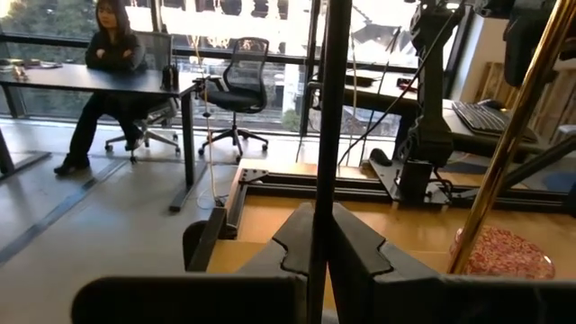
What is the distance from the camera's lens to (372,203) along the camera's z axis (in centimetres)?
61.1

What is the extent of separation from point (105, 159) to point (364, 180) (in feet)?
8.371

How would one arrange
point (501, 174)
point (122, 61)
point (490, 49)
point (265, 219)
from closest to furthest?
point (501, 174)
point (265, 219)
point (122, 61)
point (490, 49)

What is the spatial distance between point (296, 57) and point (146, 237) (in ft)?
7.526

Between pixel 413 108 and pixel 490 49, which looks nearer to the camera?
pixel 413 108

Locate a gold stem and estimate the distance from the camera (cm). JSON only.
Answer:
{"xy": [513, 135], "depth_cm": 10.5}

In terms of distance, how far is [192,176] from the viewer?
87.13 inches

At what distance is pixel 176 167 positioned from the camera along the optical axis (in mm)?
2492

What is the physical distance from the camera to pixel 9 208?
1.813 meters

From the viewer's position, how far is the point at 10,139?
8.825ft

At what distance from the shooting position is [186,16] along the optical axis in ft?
9.647

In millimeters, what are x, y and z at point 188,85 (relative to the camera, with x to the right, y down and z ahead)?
(-653, -510, 1856)

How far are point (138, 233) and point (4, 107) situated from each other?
2747 mm

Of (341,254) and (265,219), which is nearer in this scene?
(341,254)

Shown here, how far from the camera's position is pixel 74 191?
6.723 feet

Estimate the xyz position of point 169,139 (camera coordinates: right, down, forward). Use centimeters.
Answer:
(-112.3, -23.0, 269.4)

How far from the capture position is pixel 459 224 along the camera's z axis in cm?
56.8

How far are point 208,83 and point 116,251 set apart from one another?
179.3 centimetres
